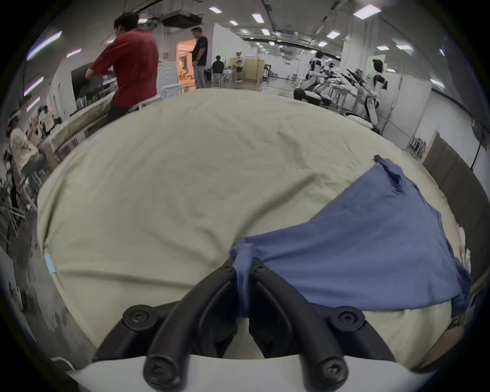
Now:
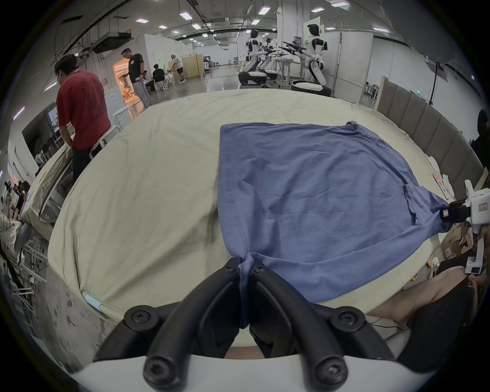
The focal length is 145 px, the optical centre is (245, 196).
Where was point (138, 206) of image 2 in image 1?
[135, 177]
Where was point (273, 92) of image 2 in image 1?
[329, 113]
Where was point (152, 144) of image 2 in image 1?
[186, 119]
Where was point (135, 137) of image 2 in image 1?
[172, 108]
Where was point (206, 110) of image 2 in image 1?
[257, 105]
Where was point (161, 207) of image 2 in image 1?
[158, 191]
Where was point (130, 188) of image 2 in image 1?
[138, 155]
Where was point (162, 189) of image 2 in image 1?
[171, 168]
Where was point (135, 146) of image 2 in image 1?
[168, 116]
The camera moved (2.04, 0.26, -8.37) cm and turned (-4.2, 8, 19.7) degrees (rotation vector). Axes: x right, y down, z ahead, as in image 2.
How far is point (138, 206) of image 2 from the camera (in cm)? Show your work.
Match in image 1: (135, 177)
Lens distortion: too large to triangulate
Estimated depth ≈ 23.4 cm
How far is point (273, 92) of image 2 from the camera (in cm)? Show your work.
Match in image 1: (329, 113)
Lens distortion: too large to triangulate
Estimated depth ≈ 74.2 cm
